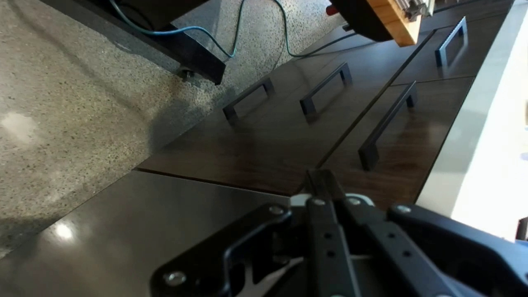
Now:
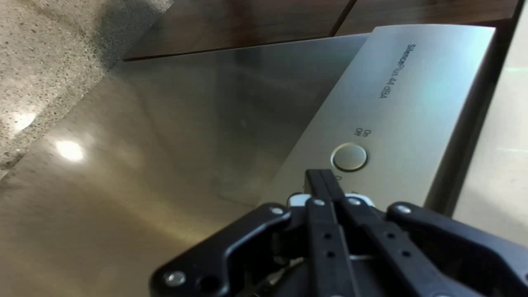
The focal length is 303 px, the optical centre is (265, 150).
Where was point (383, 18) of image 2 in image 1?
hidden
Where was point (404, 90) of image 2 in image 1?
hidden
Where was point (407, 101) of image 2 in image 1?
hidden
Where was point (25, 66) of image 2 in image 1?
[55, 164]
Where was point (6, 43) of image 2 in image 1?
[48, 145]
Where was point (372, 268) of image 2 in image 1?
on the gripper
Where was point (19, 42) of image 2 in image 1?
[58, 145]
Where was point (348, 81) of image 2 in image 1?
hidden
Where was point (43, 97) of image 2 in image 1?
[60, 190]
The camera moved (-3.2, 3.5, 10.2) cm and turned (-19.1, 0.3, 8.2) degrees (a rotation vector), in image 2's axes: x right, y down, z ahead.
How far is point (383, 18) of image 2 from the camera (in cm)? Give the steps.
Match in image 1: hidden, so can't triangulate
Depth by eye ≈ 29.8 cm
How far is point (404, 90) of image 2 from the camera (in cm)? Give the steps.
Match in image 1: hidden, so can't triangulate
Depth by eye ≈ 21.0 cm
